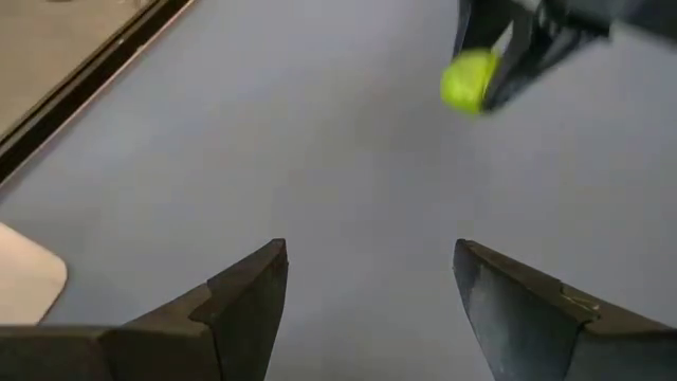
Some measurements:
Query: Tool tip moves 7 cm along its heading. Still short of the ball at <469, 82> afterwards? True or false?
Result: true
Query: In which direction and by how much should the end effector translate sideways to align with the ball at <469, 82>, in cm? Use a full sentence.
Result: To be in line with the ball at <469, 82>, the fingertips should slide 7.7 cm to the right.
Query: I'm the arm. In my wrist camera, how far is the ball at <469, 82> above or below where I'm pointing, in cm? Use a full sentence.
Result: The gripper-frame vertical offset from the gripper line to the ball at <469, 82> comes out to 4.8 cm up.
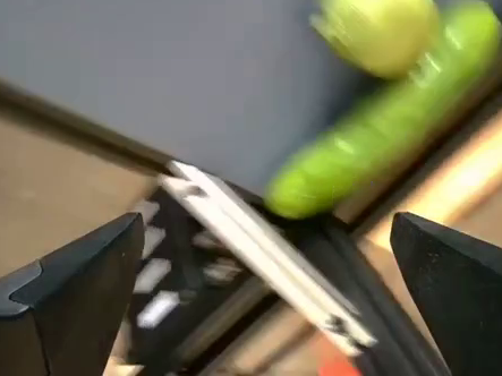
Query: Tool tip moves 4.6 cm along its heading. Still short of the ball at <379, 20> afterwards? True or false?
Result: true
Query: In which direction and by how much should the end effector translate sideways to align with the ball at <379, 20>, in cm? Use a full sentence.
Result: To be in line with the ball at <379, 20>, the fingertips should slide 5.4 cm to the right.
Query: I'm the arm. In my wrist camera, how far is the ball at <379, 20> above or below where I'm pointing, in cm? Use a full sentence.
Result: The gripper-frame vertical offset from the gripper line to the ball at <379, 20> comes out to 6.2 cm up.
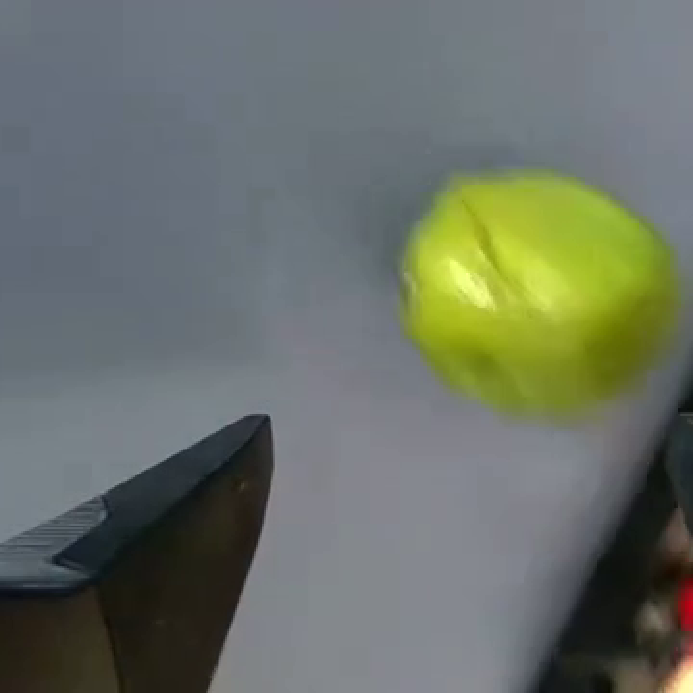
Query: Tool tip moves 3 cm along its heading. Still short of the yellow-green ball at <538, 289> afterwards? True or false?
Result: false
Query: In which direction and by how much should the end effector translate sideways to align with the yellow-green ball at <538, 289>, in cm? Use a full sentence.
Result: To be in line with the yellow-green ball at <538, 289>, the fingertips should slide 0.9 cm to the right.
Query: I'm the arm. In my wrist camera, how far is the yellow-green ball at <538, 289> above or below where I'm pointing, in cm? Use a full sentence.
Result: The gripper-frame vertical offset from the gripper line to the yellow-green ball at <538, 289> comes out to 2.5 cm up.
